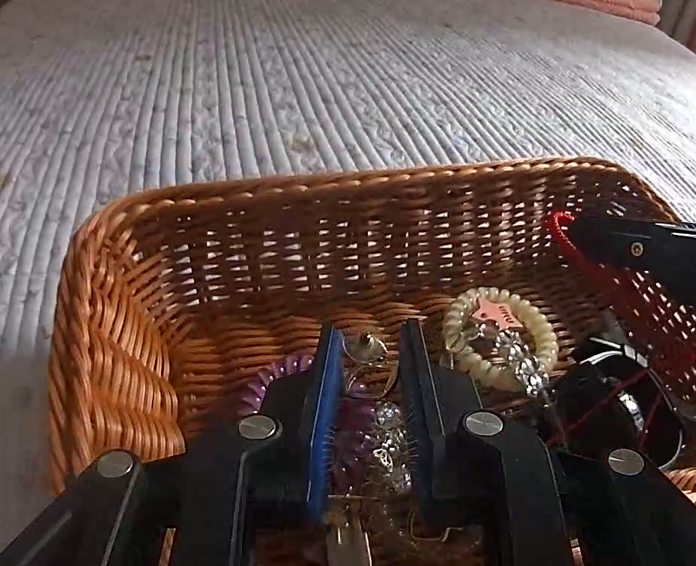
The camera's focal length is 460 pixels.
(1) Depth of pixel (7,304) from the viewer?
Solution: ~19.5 centimetres
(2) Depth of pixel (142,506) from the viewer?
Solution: ~6.8 centimetres
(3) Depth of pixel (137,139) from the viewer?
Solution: ~29.8 centimetres
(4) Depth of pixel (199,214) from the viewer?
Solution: ~17.3 centimetres
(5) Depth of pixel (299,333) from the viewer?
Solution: ~19.9 centimetres
